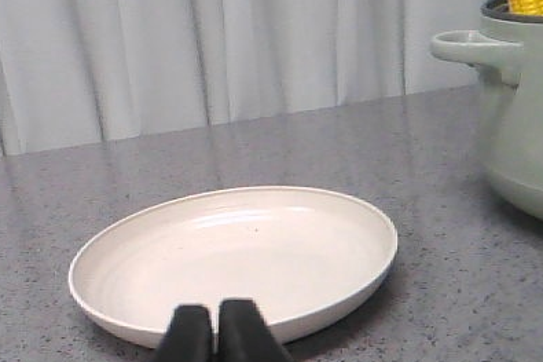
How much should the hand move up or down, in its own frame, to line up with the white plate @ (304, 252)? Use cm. 13.4 centimeters down
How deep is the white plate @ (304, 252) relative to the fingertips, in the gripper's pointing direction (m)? 0.289 meters
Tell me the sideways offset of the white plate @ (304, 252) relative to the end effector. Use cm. 6.5 centimeters right
